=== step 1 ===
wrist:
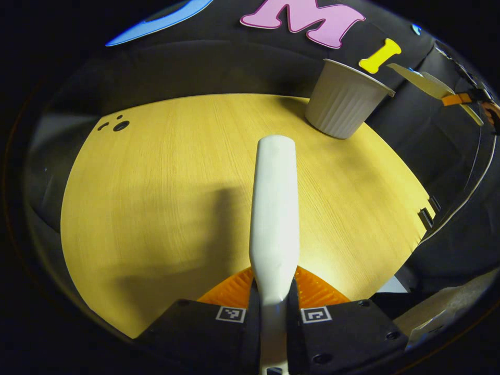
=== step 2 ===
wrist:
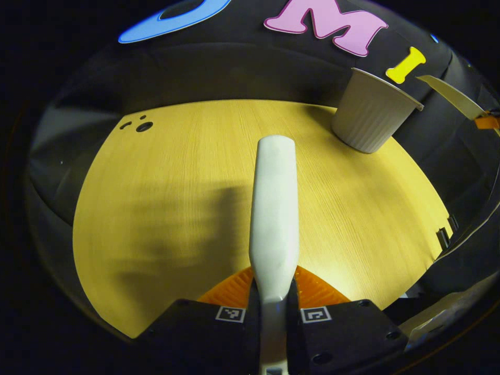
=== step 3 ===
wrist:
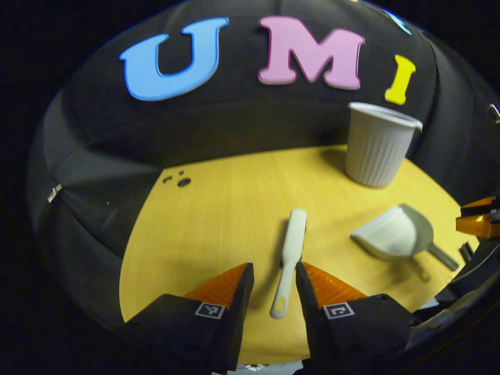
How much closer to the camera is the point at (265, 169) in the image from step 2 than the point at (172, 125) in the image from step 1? 23.6 cm.
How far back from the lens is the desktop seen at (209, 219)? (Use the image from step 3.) Approx. 42.3 cm.
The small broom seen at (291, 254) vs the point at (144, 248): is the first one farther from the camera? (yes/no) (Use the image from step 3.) No.
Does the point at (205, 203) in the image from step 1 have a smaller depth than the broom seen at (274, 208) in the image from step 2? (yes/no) No.
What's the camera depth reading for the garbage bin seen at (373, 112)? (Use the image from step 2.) Approx. 29.4 cm.
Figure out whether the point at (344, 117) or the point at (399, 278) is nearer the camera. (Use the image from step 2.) The point at (399, 278).
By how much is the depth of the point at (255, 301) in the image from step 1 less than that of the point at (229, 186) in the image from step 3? 44.5 cm.
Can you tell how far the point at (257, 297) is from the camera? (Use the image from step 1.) Approx. 9.1 cm.
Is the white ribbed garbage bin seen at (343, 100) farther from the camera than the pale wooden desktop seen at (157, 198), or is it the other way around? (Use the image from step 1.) The white ribbed garbage bin.
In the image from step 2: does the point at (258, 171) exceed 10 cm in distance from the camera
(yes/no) Yes.
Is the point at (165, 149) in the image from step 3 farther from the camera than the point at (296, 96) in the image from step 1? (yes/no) No.
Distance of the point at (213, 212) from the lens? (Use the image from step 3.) Approx. 44.4 cm.
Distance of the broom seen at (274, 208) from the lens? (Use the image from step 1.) Approx. 12.0 cm.
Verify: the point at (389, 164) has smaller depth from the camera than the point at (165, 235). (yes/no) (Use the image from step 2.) No.
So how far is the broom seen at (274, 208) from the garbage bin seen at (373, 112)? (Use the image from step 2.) Approx. 41.2 cm.
